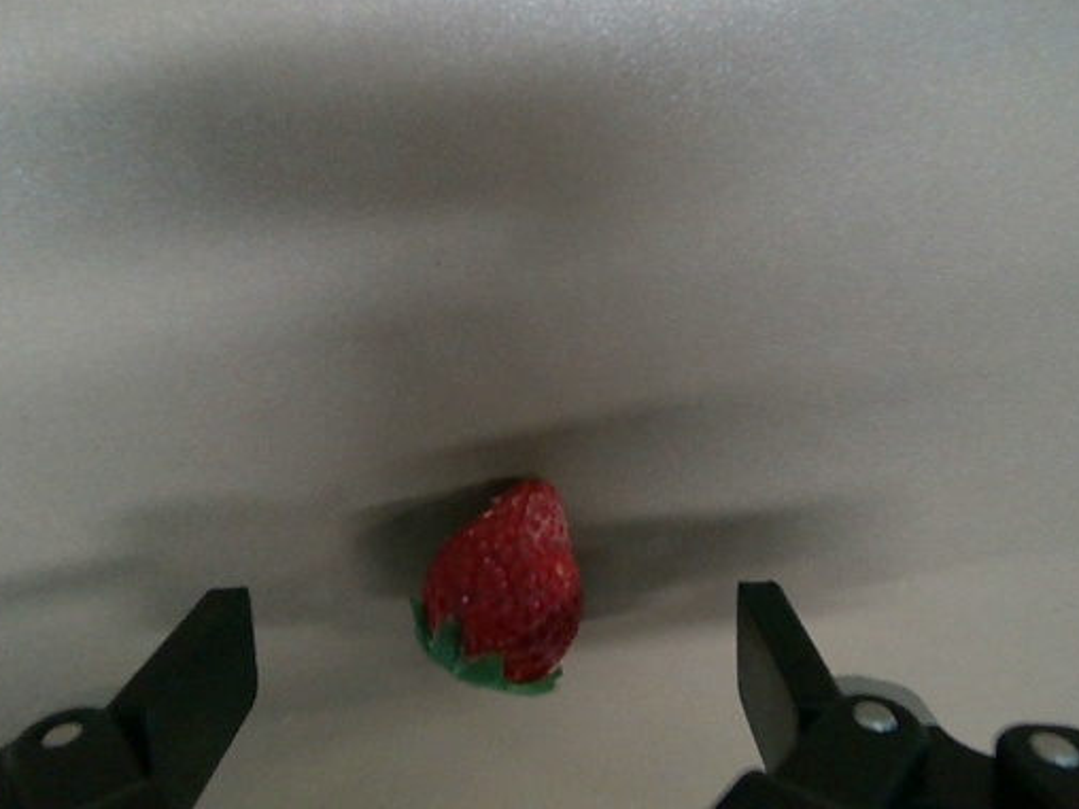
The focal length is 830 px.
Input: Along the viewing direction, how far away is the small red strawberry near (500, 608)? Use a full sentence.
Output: The estimated depth of the small red strawberry near (500, 608) from the camera is 6.0 in.
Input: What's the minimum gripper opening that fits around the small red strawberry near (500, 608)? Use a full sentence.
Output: Edge to edge, the small red strawberry near (500, 608) spans 1.2 in.
